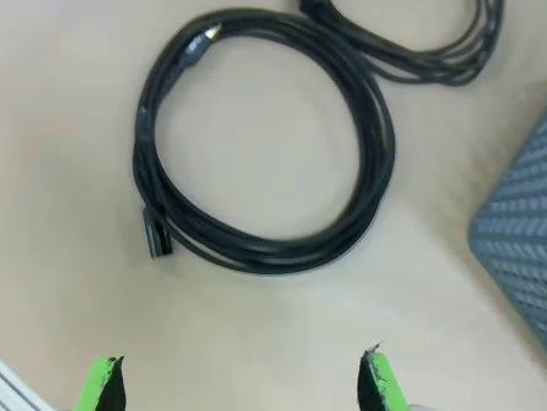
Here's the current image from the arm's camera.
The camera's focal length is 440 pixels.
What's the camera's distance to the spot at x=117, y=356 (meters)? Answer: It's 0.268 m away.
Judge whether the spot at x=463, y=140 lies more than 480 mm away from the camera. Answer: no
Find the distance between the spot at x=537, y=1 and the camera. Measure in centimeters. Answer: The spot at x=537, y=1 sits about 31.3 cm away.
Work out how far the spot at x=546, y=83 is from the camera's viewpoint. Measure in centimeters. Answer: The camera is 30.9 cm from the spot at x=546, y=83.
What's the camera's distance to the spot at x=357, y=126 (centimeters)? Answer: It's roughly 28.6 cm from the lens.
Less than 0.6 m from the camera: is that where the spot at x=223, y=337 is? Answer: yes
